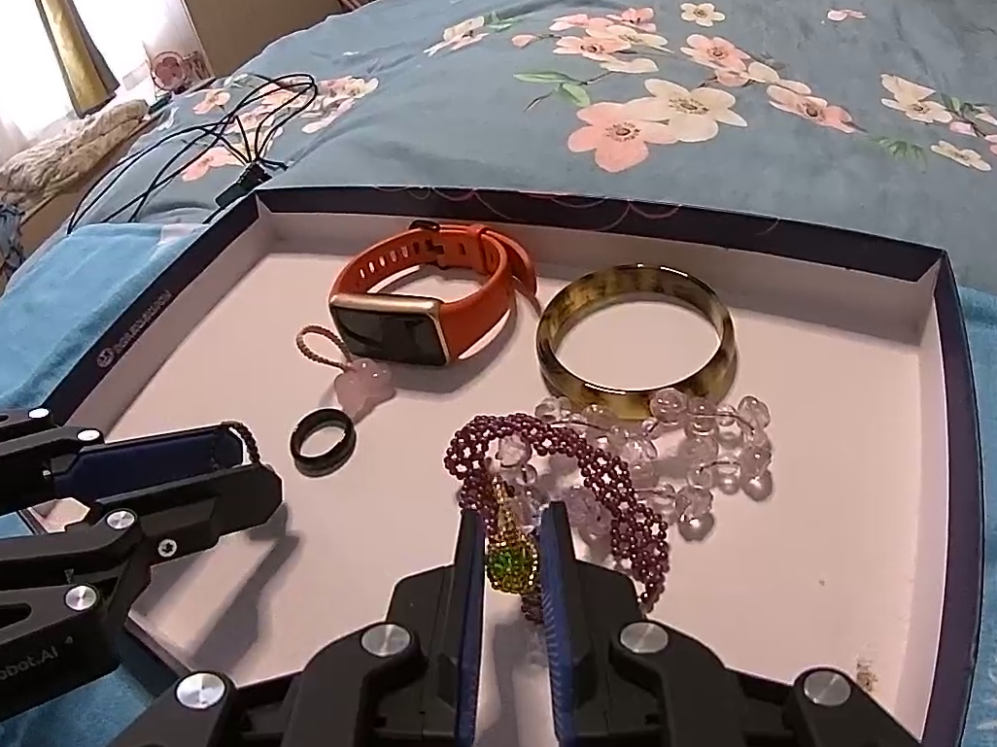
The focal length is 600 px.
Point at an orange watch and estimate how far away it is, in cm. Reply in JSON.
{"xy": [383, 327], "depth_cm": 19.0}
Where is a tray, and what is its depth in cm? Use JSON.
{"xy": [857, 564], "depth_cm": 12.3}
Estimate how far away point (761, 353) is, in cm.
17.4
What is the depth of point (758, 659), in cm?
11.6
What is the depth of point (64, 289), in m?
0.33
